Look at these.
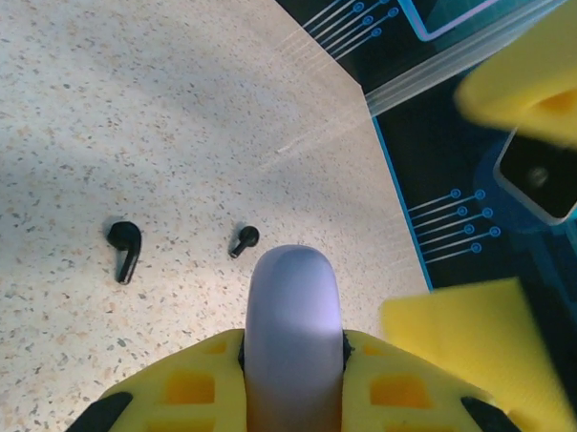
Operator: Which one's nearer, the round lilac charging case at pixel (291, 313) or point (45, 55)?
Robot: round lilac charging case at pixel (291, 313)
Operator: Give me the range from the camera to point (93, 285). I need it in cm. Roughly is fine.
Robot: 18
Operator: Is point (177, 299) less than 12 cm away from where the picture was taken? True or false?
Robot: False
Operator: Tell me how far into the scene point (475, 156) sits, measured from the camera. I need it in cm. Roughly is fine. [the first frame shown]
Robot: 70
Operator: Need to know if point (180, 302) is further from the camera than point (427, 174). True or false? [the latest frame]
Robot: False
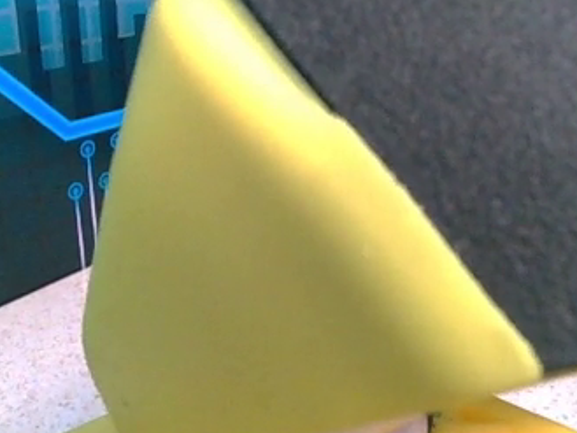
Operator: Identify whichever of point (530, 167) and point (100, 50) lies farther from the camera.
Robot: point (100, 50)
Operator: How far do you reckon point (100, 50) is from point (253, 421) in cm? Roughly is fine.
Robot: 66
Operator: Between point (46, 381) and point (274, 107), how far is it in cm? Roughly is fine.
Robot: 56
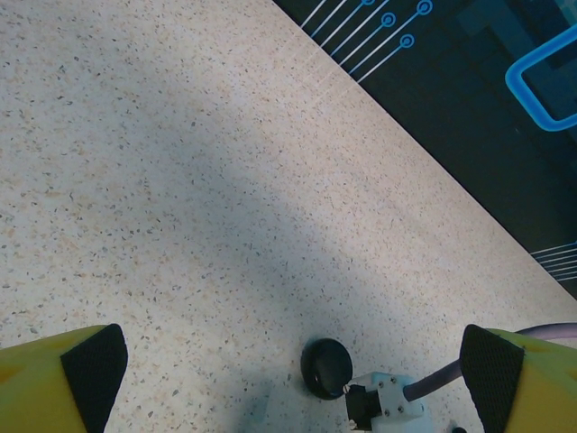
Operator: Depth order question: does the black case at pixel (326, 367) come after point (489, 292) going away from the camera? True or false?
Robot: False
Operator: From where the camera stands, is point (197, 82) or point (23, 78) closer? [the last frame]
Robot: point (23, 78)
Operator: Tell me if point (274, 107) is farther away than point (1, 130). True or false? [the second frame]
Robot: False
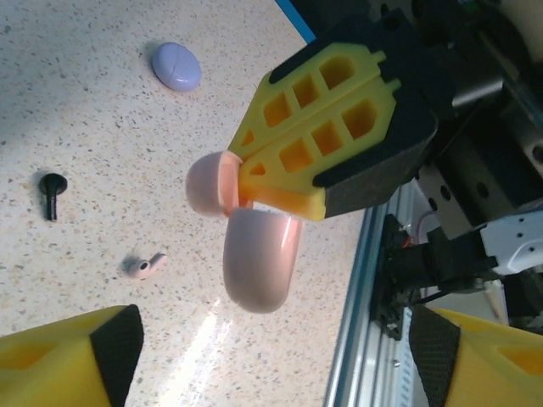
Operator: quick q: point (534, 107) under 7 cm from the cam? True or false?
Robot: False
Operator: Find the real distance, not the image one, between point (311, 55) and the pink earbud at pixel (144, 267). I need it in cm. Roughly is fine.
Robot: 19
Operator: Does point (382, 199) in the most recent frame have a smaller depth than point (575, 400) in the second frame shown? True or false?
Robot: True
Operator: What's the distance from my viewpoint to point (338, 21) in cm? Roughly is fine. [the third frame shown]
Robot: 45
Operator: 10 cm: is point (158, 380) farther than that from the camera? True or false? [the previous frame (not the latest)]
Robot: True
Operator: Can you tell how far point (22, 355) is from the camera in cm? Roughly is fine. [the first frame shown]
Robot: 15
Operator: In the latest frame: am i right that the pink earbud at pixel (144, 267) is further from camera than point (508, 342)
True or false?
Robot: True
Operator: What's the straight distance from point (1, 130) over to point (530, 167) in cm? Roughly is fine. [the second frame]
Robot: 63
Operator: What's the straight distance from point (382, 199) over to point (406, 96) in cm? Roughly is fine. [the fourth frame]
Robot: 5
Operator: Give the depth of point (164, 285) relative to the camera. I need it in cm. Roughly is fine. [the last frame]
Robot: 26
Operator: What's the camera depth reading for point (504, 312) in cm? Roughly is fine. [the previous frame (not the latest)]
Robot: 55
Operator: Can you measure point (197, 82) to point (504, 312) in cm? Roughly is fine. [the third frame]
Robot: 56
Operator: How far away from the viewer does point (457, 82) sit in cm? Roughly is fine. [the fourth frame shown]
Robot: 9
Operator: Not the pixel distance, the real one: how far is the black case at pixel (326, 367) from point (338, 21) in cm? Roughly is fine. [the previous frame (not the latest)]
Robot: 41
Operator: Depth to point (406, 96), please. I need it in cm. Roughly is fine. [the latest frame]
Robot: 10
